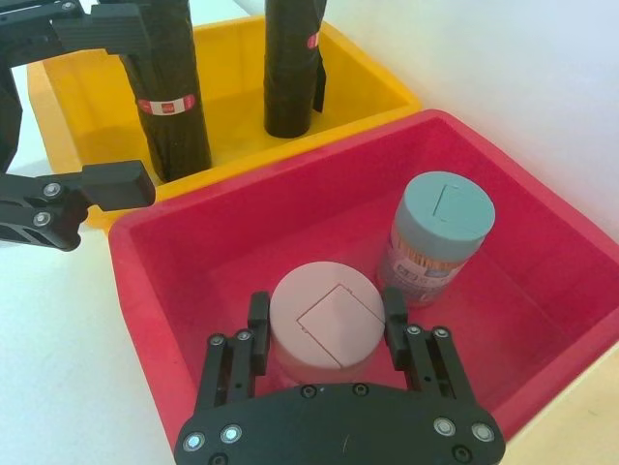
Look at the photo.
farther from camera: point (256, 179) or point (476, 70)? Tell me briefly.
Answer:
That would be point (476, 70).
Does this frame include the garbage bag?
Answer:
Yes
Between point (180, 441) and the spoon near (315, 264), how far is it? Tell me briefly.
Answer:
I can't spot any spoon.
